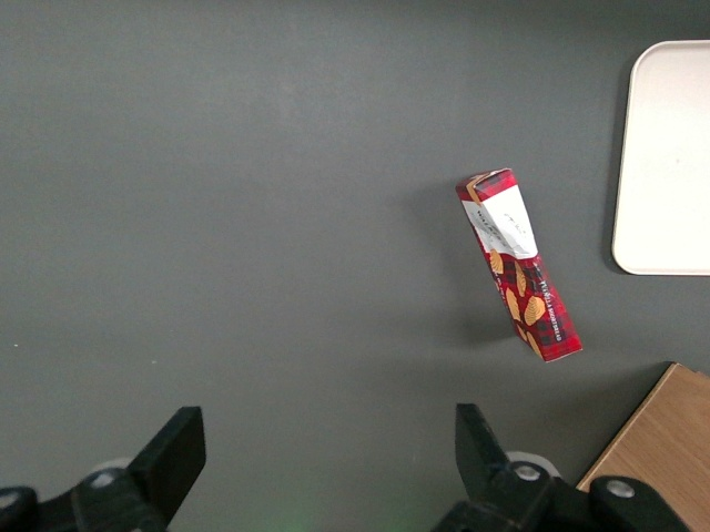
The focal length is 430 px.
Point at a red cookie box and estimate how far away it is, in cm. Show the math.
Pixel: (492, 200)
Endpoints: (481, 173), (558, 358)
Size in pixels = √((558 − 481)² + (358 − 173)²) = 200 px
Actual size ≈ 21.5 cm
Depth = focal length × actual size / size in pixels = 430 × 21.5 / 200 = 46.2 cm
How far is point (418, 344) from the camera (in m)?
0.57
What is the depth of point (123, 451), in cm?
63.4
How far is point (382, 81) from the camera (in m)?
0.52
